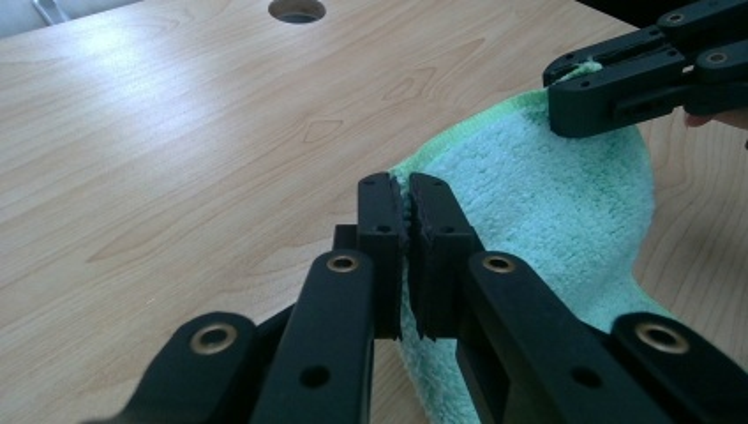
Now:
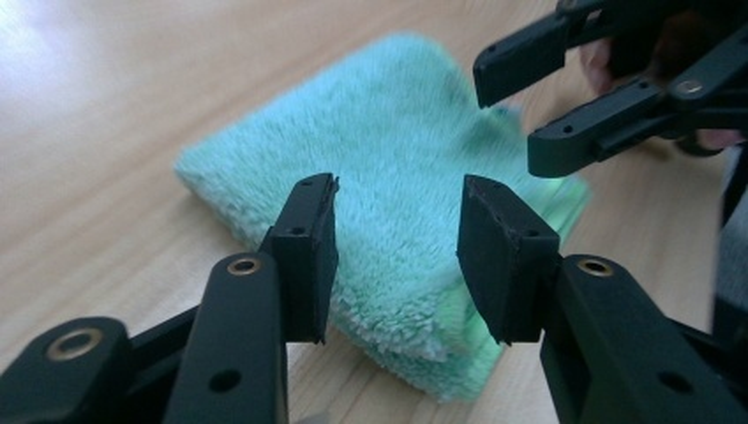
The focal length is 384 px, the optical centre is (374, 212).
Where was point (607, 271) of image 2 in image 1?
on the gripper
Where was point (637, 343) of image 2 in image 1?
on the gripper
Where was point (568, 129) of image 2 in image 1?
moved
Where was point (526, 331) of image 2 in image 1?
on the gripper
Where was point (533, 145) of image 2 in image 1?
moved
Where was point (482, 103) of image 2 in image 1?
moved
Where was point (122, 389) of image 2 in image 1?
on the gripper
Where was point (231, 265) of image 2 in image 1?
on the gripper
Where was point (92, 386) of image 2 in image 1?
on the gripper
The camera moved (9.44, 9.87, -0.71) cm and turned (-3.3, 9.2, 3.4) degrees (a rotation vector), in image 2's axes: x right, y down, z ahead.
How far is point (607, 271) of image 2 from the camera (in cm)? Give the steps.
Same point in image 1: it moves with the camera, so can't triangulate
Depth ≈ 7.0 cm
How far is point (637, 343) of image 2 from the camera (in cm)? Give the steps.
Same point in image 1: it moves with the camera, so can't triangulate
Depth ≈ 5.4 cm
